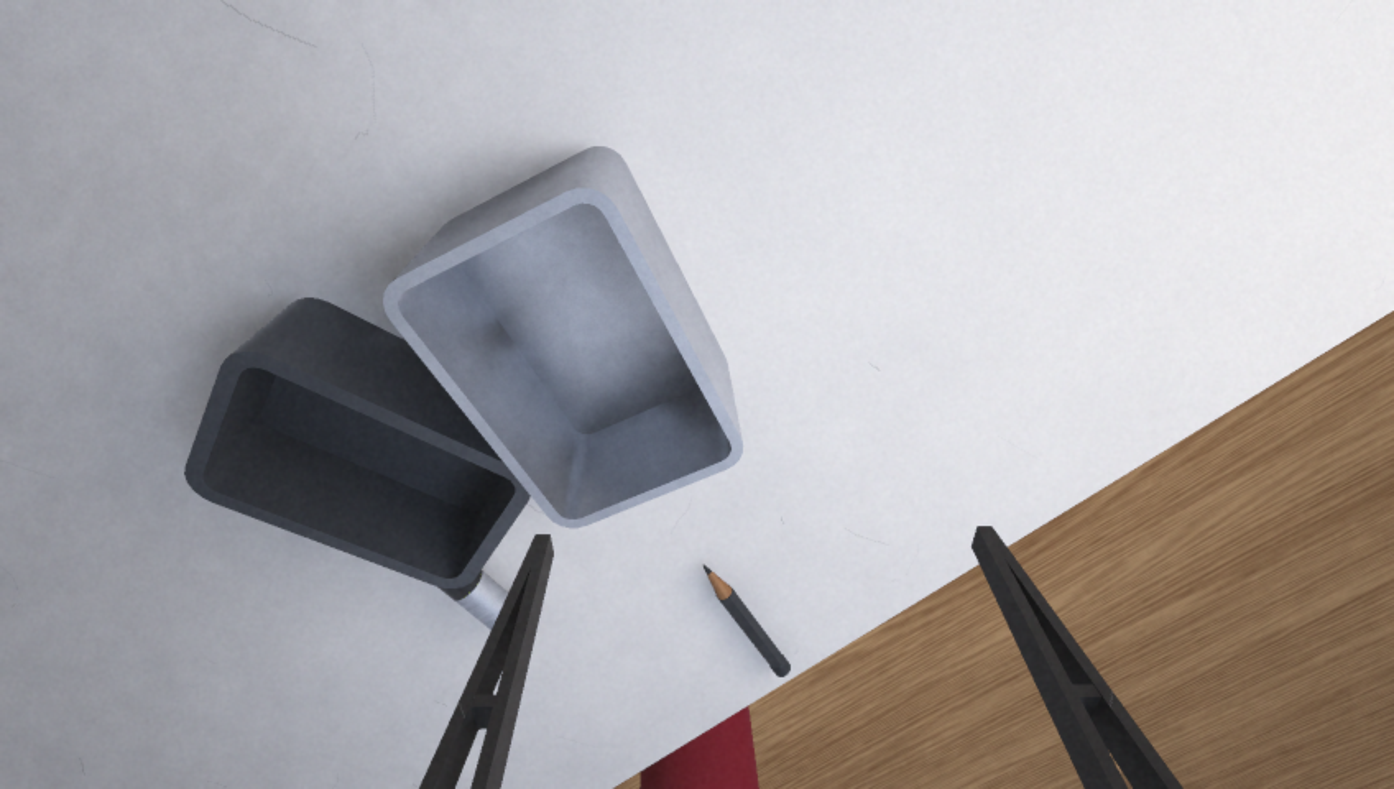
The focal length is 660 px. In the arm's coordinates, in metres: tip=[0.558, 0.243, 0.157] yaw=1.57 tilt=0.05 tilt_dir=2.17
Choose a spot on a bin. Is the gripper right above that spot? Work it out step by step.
Bin: at (572, 341)
Where the gripper would land: (705, 239)
Error right in the picture ~ -0.053 m
Error up in the picture ~ -0.038 m
Picture right, in the arm's axes = (cos(yaw), sin(yaw)) = (cos(1.57), sin(1.57)) = (0.001, 1.000)
Picture up, in the arm's axes = (-sin(yaw), cos(yaw)) = (-1.000, 0.001)
Move = error right * picture right + error up * picture up = -0.053 * (0.001, 1.000) + (-0.038) * (-1.000, 0.001) = (0.038, -0.053) m
New position = tip + move = (0.558, 0.243) + (0.038, -0.053) = (0.596, 0.190) m
Distance to move = sqrt(0.038**2 + (-0.053)**2) = 0.065 m
Lined up (within 0.02 m)? 0.065 >= 0.02, so no
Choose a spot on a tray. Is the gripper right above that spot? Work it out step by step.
Tray: at (349, 454)
Where the gripper would land: (705, 239)
Error right in the picture ~ -0.154 m
Error up in the picture ~ -0.087 m
Picture right, in the arm's axes = (cos(yaw), sin(yaw)) = (cos(1.57), sin(1.57)) = (0.001, 1.000)
Picture up, in the arm's axes = (-sin(yaw), cos(yaw)) = (-1.000, 0.001)
Move = error right * picture right + error up * picture up = -0.154 * (0.001, 1.000) + (-0.087) * (-1.000, 0.001) = (0.087, -0.154) m
New position = tip + move = (0.558, 0.243) + (0.087, -0.154) = (0.645, 0.089) m
Distance to move = sqrt(0.087**2 + (-0.154)**2) = 0.177 m
Lined up (within 0.02 m)? 0.177 >= 0.02, so no
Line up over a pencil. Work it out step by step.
Pencil: at (748, 625)
Where the gripper would land: (705, 239)
Error right in the picture ~ 0.019 m
Error up in the picture ~ -0.203 m
Picture right, in the arm's axes = (cos(yaw), sin(yaw)) = (cos(1.57), sin(1.57)) = (0.001, 1.000)
Picture up, in the arm's axes = (-sin(yaw), cos(yaw)) = (-1.000, 0.001)
Move = error right * picture right + error up * picture up = 0.019 * (0.001, 1.000) + (-0.203) * (-1.000, 0.001) = (0.203, 0.019) m
New position = tip + move = (0.558, 0.243) + (0.203, 0.019) = (0.761, 0.262) m
Distance to move = sqrt(0.203**2 + 0.019**2) = 0.204 m
Lined up already (within 0.02 m)? 0.204 >= 0.02, so no
